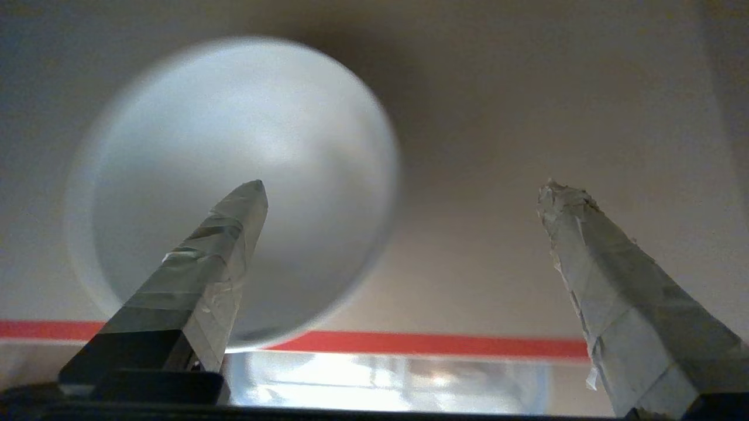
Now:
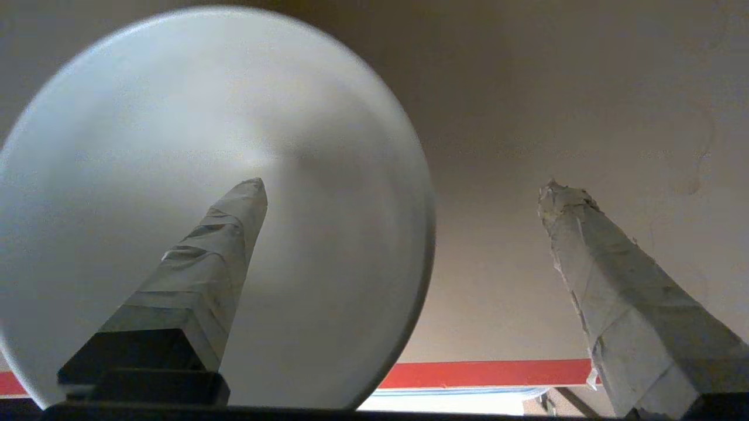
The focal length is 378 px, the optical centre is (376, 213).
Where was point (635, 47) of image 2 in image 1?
[582, 102]
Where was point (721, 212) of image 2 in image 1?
[653, 231]
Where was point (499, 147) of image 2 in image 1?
[471, 171]
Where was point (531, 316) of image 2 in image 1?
[493, 308]
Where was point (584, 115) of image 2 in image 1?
[540, 150]
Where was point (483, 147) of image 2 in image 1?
[458, 171]
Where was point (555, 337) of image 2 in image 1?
[513, 327]
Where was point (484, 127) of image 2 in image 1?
[459, 155]
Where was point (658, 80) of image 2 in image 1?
[600, 127]
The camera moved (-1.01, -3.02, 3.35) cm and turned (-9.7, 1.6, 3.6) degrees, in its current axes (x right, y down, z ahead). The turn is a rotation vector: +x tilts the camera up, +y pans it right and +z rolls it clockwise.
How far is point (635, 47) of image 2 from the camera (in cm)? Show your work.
Match in image 1: (582, 102)
Lens distortion: small
Without the rotation = (582, 102) rotated by (9.7, -1.6, -3.6) degrees = (573, 17)
Parallax in x = 573 - 635 = -62 px
Pixels from centre = 573 - 376 = 197 px
Depth = (focal length · move right - pixels from centre · move ahead) / parallax = (378 · (-1.01) - 197 · 3.35) / (-62) = (-381.78 - 659.95) / (-62) = -1041.73 / (-62) = 16.8 cm
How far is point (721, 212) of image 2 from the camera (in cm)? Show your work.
Match in image 1: (653, 231)
Lens distortion: small
Without the rotation = (653, 231) rotated by (9.7, -1.6, -3.6) degrees = (638, 150)
Parallax in x = 638 - 721 = -83 px
Pixels from centre = 638 - 376 = 262 px
Depth = (focal length · move right - pixels from centre · move ahead) / parallax = (378 · (-1.01) - 262 · 3.35) / (-83) = (-381.78 - 877.7) / (-83) = -1259.48 / (-83) = 15.2 cm
